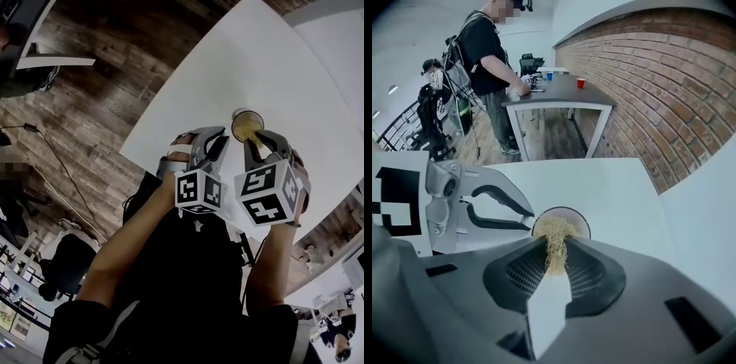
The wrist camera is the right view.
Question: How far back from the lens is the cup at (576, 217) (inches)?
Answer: Around 5.6 inches.

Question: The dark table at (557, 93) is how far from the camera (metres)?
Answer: Around 0.623 metres.

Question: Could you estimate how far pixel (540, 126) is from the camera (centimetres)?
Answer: Around 152.4 centimetres.

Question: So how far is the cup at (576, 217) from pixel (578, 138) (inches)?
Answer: Around 56.1 inches.

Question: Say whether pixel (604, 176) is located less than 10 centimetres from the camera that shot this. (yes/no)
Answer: No.

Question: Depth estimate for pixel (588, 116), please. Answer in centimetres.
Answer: Around 104.2 centimetres.

